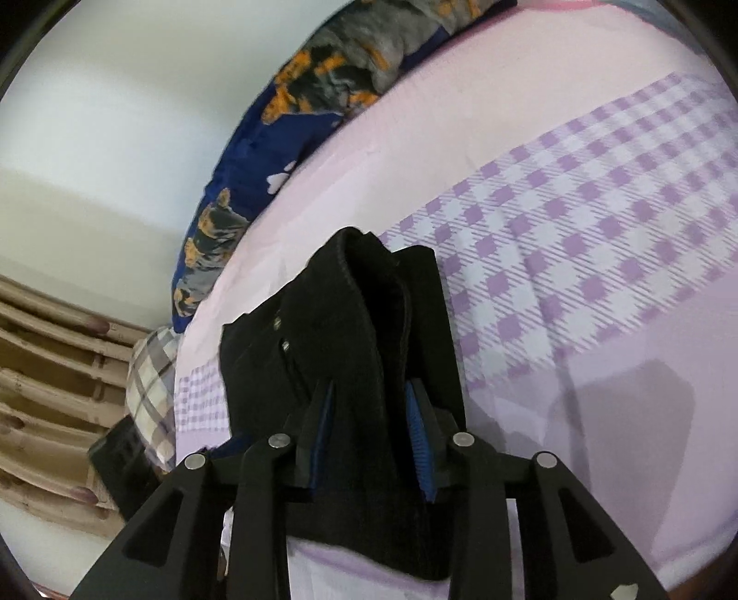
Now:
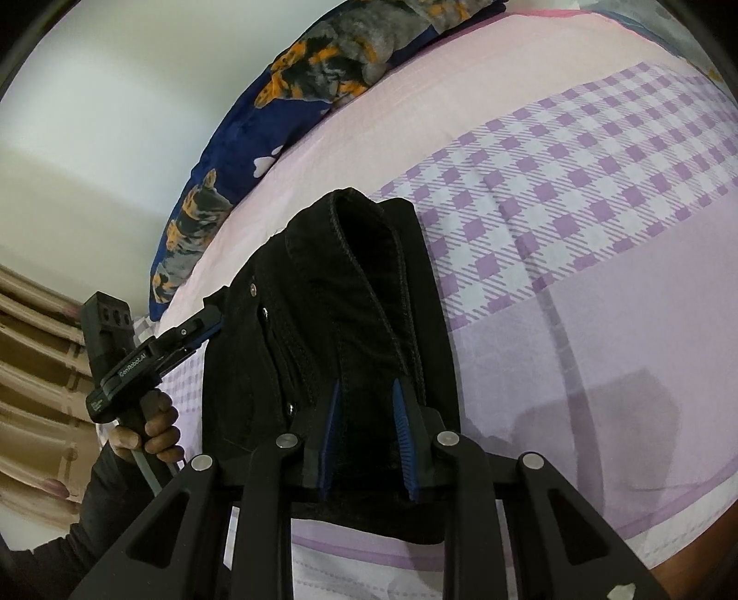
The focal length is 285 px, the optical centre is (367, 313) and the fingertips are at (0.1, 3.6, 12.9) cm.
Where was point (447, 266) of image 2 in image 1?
[468, 323]
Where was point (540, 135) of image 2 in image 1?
[569, 169]
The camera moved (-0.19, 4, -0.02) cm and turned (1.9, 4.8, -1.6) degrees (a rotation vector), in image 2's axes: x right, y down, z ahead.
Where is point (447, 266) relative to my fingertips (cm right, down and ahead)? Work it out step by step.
Match in image 1: (468, 323)
Lens distortion: small
Without the rotation = (468, 323) rotated by (-1.9, -4.8, 1.6) degrees = (442, 335)
Disparity in y = 335 - 266 = 69 px
Pixels from centre = 335 - 313 = 22 px
Depth = (focal length * move down - pixels from centre * move ahead) / disparity = (285 * 4 - 22 * (-0.02)) / 69 = (1140 - (-0.44)) / 69 = 1140.44 / 69 = 16.5 cm
Right of the camera ~ 4.8 cm
Down from the camera ~ -2.8 cm
Offset = (right, down, depth) - fingertips = (4.8, -2.8, 16.5) - (0.1, 3.6, 12.9) = (4.7, -6.4, 3.6) cm
Would the fingertips close on that exact spot? no
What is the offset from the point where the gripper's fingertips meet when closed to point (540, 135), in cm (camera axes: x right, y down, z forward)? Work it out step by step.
Match in image 1: (569, 169)
Lens distortion: too large to triangulate
Estimated depth ~ 13.8 cm
Right of the camera ~ 11.7 cm
Down from the camera ~ -12.1 cm
Offset = (right, down, depth) - fingertips = (11.7, -12.1, 13.8) - (0.1, 3.6, 12.9) = (11.6, -15.7, 0.9) cm
Would the fingertips close on that exact spot? no
